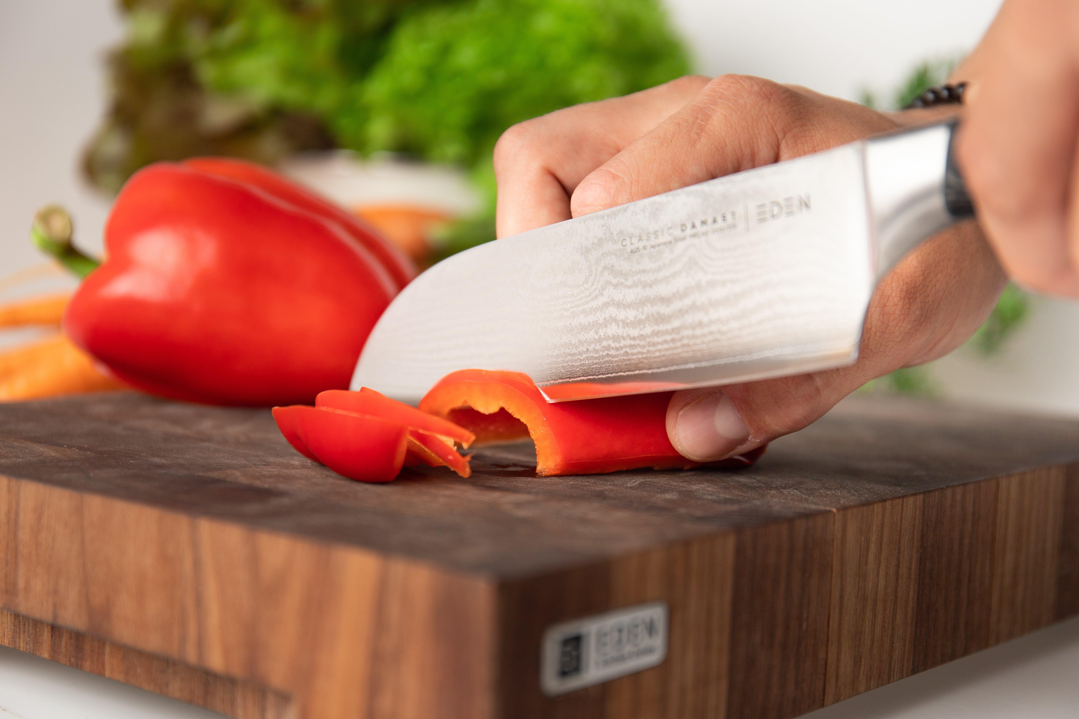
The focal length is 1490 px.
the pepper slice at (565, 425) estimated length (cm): 9.5
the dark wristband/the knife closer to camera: knife
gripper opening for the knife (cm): 5.1
